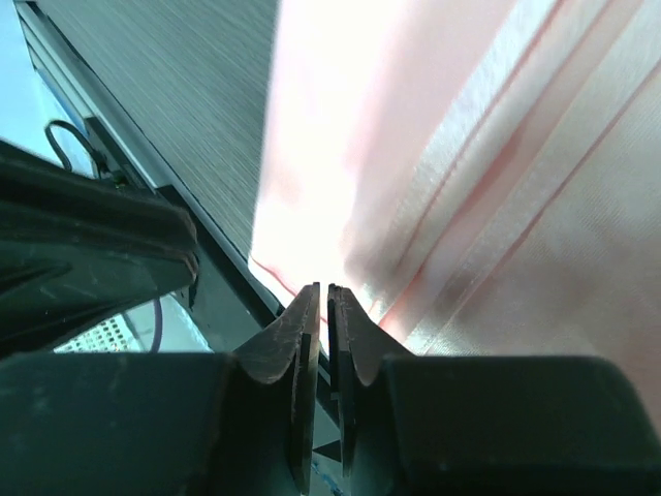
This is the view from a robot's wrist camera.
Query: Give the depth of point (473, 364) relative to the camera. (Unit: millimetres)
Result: It's roughly 33 mm from the lens.
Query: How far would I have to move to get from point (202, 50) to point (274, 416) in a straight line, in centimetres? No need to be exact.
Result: Around 18 cm, point to point.
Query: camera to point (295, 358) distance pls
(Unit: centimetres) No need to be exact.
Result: Somewhere near 9 cm.
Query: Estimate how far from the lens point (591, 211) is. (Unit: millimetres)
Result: Point (591, 211) sits about 85 mm away.
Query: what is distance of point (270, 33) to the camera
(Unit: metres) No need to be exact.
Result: About 0.15 m from the camera.
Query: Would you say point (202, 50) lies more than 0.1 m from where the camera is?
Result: Yes
